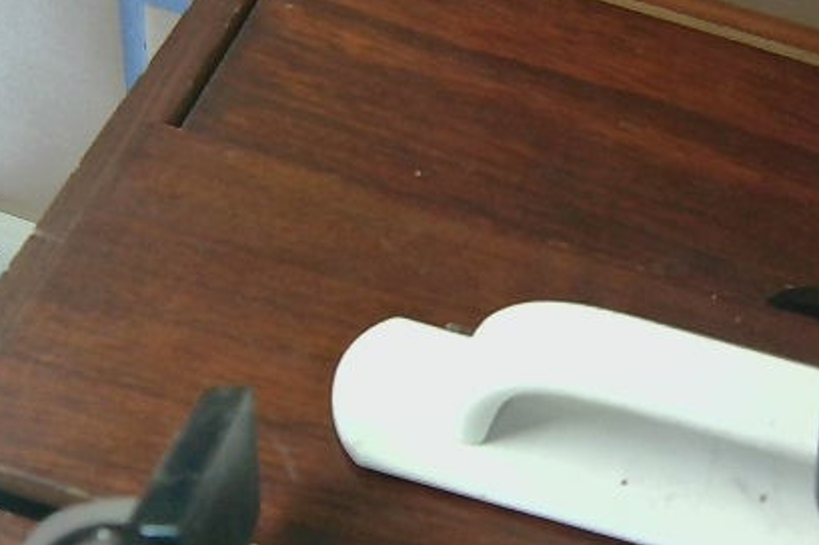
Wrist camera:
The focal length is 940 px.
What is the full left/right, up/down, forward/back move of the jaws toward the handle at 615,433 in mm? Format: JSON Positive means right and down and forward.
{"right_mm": 14, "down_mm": 8, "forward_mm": -1}

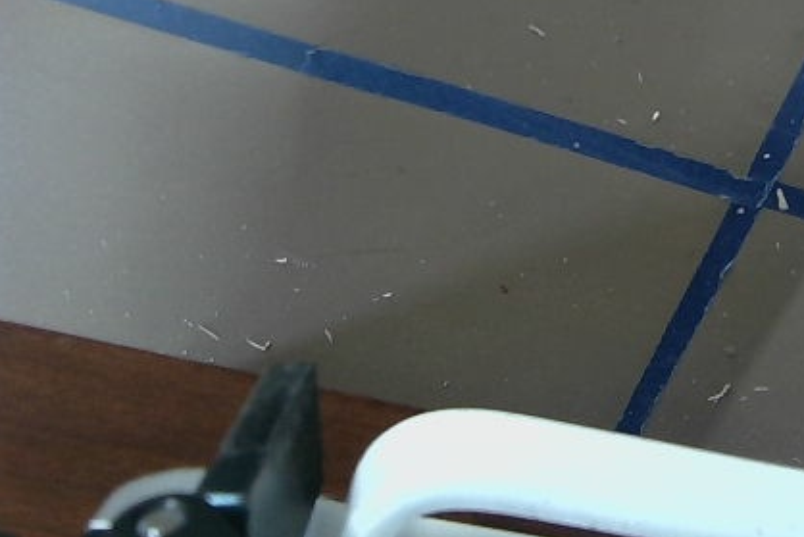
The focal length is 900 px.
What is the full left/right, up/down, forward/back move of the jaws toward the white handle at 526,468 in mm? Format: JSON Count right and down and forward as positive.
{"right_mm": -11, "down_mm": 15, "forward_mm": -9}

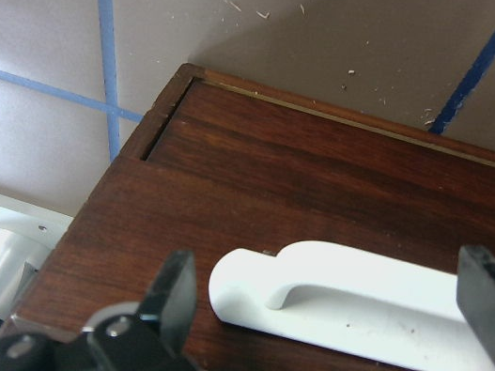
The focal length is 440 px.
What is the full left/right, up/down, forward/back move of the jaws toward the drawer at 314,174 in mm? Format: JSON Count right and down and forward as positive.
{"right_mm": -2, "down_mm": 0, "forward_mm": 103}

